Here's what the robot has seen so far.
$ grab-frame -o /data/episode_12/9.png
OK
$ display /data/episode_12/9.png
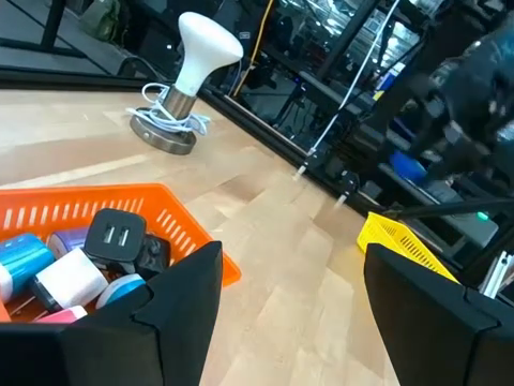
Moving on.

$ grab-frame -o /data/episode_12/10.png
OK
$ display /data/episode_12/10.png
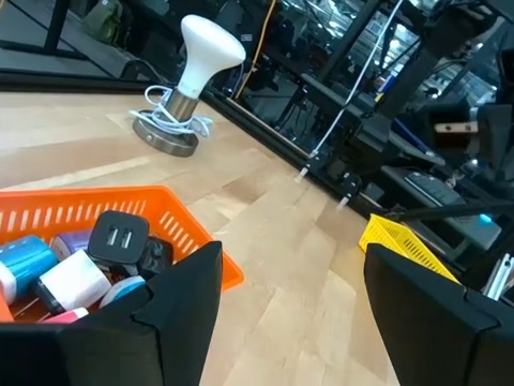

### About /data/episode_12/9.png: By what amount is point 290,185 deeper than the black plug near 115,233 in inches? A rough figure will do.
18

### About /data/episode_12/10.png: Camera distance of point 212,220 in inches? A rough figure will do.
17

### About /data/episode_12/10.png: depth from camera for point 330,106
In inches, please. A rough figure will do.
47

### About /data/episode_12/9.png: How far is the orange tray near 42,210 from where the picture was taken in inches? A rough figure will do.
9

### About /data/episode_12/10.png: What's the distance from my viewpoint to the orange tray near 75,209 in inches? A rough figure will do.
10

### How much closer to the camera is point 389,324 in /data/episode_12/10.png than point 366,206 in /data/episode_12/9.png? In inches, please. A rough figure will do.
27

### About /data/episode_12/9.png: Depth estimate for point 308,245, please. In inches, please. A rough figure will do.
20

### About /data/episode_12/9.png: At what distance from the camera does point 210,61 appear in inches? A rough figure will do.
18

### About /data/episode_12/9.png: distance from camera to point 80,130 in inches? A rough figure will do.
17

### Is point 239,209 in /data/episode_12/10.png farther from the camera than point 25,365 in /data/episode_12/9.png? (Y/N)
Y

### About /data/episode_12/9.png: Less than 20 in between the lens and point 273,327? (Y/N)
Y

